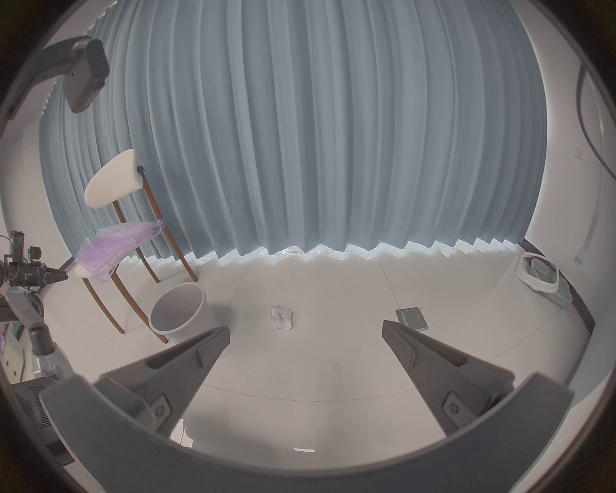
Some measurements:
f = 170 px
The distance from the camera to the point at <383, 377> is 43.6 centimetres.
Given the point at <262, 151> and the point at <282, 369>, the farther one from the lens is the point at <262, 151>.
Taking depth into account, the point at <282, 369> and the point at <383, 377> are 34.0 centimetres apart.
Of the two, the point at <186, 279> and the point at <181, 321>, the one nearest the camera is the point at <181, 321>.
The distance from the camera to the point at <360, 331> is 60.4 centimetres.
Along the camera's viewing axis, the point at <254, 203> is 90.2 centimetres out.
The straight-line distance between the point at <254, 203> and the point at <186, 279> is 66.3 centimetres.
